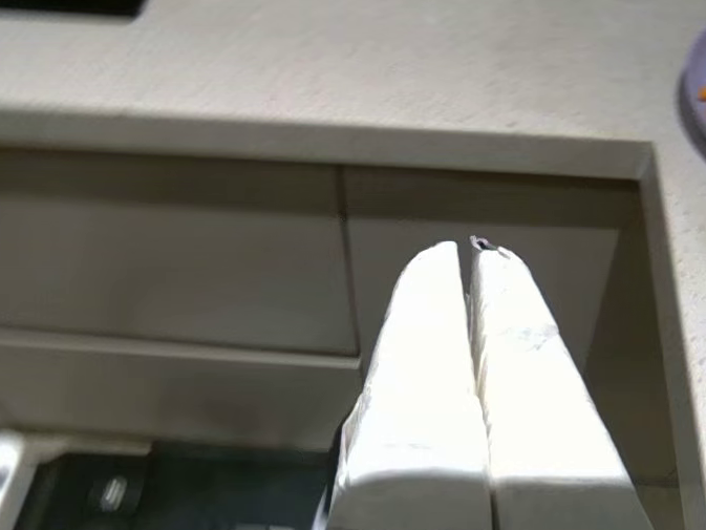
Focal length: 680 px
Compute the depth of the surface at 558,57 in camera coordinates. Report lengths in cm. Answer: Around 51.2 centimetres.
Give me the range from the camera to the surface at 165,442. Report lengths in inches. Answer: Roughly 45.2 inches.
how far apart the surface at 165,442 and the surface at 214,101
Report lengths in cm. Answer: Best guess: 78.8 centimetres.
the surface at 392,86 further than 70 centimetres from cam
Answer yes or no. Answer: no
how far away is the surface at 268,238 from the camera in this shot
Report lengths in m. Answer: Roughly 0.624 metres from the viewpoint.
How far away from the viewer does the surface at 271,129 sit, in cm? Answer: That's 50.3 centimetres.
